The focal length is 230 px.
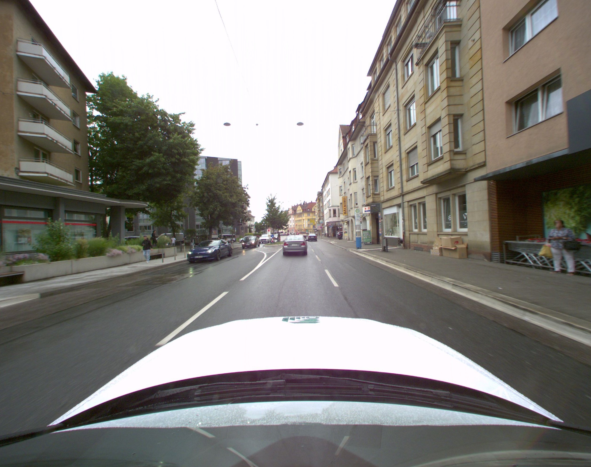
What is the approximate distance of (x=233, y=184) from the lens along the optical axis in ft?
105

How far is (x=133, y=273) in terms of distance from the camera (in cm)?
1138

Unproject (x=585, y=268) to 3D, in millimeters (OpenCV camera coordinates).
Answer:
(7981, 945, 6214)

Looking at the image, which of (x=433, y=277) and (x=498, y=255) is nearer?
(x=433, y=277)

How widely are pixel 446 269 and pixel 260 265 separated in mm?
7725

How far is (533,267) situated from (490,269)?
59.9 inches

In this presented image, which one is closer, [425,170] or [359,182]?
[425,170]

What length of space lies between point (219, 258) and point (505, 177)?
1526 centimetres

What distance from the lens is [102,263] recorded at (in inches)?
522

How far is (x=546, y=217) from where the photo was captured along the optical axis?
7908 millimetres

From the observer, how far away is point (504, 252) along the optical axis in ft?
28.2

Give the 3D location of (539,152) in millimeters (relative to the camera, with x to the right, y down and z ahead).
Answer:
(7459, -2453, 6847)

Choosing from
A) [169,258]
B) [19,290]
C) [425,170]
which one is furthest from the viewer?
[169,258]

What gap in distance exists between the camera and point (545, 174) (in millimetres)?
7808

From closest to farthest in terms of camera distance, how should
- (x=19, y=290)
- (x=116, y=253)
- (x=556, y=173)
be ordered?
(x=556, y=173) < (x=19, y=290) < (x=116, y=253)

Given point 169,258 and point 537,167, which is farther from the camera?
point 169,258

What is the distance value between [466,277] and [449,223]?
21.1 ft

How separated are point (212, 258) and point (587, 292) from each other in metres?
15.3

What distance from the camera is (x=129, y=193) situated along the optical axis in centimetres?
2386

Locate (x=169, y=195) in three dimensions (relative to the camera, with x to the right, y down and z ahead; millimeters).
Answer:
(-15011, -4465, 27401)

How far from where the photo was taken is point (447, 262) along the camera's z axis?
9.46 meters

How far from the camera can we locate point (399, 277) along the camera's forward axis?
25.4 feet

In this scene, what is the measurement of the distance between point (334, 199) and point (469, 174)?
152 feet
